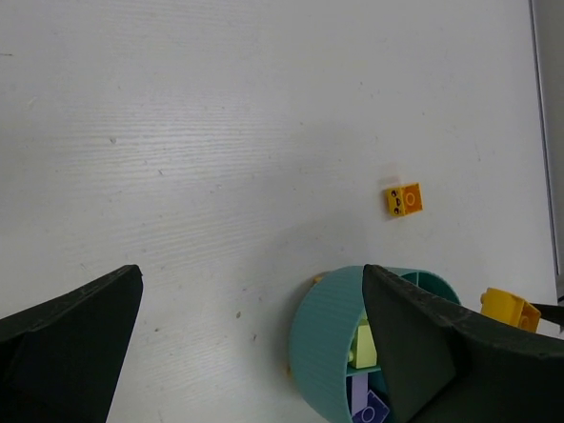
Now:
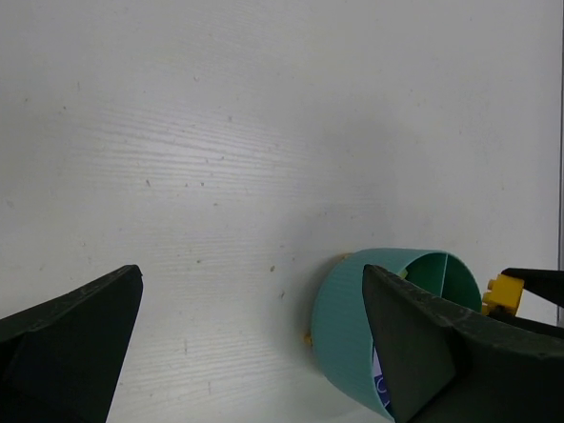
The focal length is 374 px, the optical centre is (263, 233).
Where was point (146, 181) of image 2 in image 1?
[80, 265]
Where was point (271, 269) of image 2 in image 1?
[238, 315]
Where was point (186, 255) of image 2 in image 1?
[141, 328]
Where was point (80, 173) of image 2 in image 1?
[4, 278]
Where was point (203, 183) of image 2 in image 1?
[144, 249]
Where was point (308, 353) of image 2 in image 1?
[293, 387]
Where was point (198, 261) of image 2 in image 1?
[156, 330]
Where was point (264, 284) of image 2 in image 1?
[232, 332]
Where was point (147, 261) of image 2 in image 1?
hidden
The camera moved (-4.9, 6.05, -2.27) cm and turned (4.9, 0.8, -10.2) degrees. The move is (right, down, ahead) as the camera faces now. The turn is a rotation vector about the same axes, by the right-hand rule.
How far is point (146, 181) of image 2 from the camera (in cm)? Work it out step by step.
Match in image 1: (80, 265)
Lens distortion: small
Without the rotation = (80, 265) rotated by (-4.9, -0.8, 10.2) degrees = (66, 264)
Disparity in y = 264 - 181 = 83 px
Pixels from centre = 264 - 233 = 31 px
Depth = (focal length · move down - pixels from centre · move ahead) / disparity = (374 · 6.05 - 31 · (-2.27)) / 83 = (2262.7 - (-70.37)) / 83 = 2333.07 / 83 = 28.1 cm
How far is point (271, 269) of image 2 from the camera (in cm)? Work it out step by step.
Match in image 1: (238, 315)
Lens distortion: small
Without the rotation = (238, 315) rotated by (-4.9, -0.8, 10.2) degrees = (215, 343)
Disparity in y = 343 - 269 = 74 px
Pixels from centre = 343 - 233 = 110 px
Depth = (focal length · move down - pixels from centre · move ahead) / disparity = (374 · 6.05 - 110 · (-2.27)) / 74 = (2262.7 - (-249.7)) / 74 = 2512.4 / 74 = 34.0 cm
